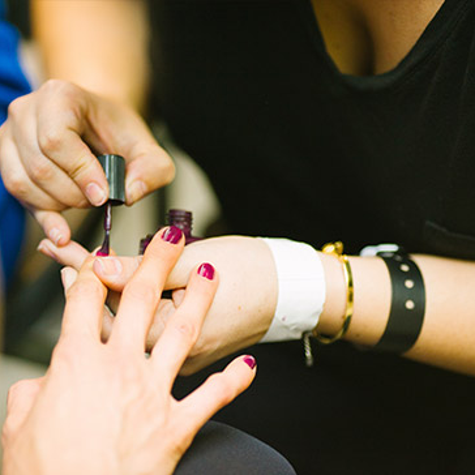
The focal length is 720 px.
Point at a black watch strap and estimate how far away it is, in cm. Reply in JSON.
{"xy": [402, 303], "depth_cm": 42.9}
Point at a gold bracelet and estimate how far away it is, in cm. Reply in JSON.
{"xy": [349, 286], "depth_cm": 42.7}
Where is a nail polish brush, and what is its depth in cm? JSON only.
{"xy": [114, 193], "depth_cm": 43.5}
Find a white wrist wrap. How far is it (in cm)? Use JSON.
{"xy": [295, 290], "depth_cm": 41.5}
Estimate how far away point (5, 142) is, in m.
0.464
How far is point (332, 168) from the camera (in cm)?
50.4
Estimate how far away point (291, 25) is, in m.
0.467
